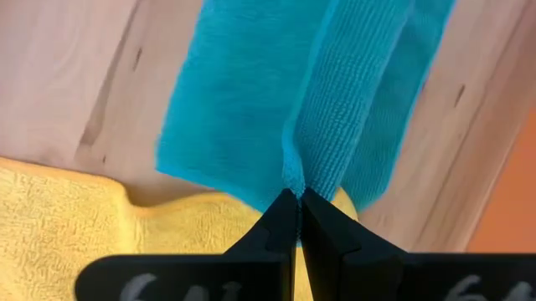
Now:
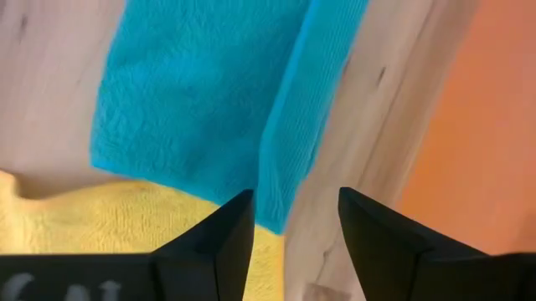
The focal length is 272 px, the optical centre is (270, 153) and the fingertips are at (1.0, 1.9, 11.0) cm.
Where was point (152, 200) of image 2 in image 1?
[233, 211]
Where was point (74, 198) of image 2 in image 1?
[171, 207]
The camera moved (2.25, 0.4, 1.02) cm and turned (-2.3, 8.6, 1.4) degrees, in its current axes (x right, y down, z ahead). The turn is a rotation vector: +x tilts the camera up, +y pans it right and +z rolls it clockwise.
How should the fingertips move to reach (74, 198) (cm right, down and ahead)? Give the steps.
Match in image 1: (171, 207)
Lens distortion: small
Without the rotation = (171, 207) rotated by (2.3, -8.6, -1.4) degrees = (124, 202)
Parallax in x = 124 - 74 = 50 px
Pixels from centre = 124 - 270 = -146 px
Depth = (focal length * move right - pixels from centre * move ahead) / parallax = (272 * 2.25 - (-146) * 1.02) / 50 = (612 - (-148.92)) / 50 = 760.92 / 50 = 15.2 cm
Right of the camera: about -11.1 cm
Down from the camera: about 2.6 cm
From the fingertips = (right, down, depth) - fingertips = (-11.1, 2.6, 15.2) - (1.0, 1.9, 11.0) = (-12.1, 0.7, 4.2) cm
Would closing now pinch that exact spot? no
